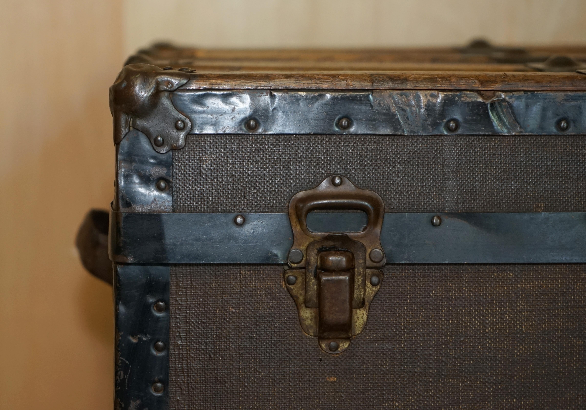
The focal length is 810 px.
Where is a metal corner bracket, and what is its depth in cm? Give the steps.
Location: (149, 105)
Opposite edges: (125, 66), (176, 148)
Span in pixels = sqrt((176 - 125)^2 + (148 - 66)^2) = 97 px
Real span: about 6.2 cm
Distance = focal length * real span / span in pixels = 810 * 6.2 / 97 = 51.8 cm
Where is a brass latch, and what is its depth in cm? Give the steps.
Location: (335, 263)
Opposite edges: (330, 351), (337, 175)
Span in pixels = sqrt((337 - 330)^2 + (351 - 175)^2) = 176 px
Real span: about 11.6 cm
Distance = focal length * real span / span in pixels = 810 * 11.6 / 176 = 53.4 cm
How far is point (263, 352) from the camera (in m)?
0.542
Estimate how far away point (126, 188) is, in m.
0.526
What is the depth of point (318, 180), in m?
0.531
